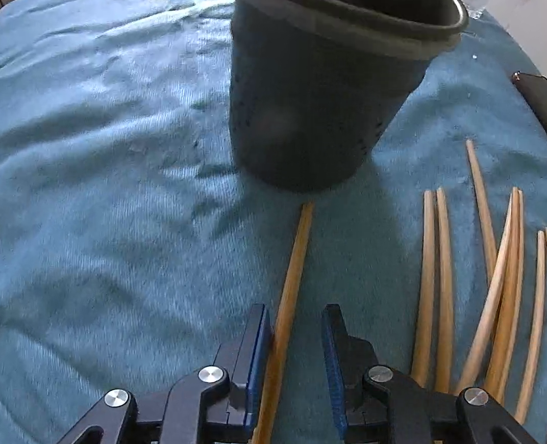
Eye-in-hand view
> Which sits further from the lens, the point at [441, 335] or the point at [513, 35]?
the point at [513, 35]
> Tell me the distance from the viewpoint to the point at [146, 49].
approximately 18.7 cm
> what depth is the point at [42, 198] at
approximately 13.7 cm
> How long would a straight line from the point at [310, 230] to the point at [441, 335] be?
approximately 8.2 cm
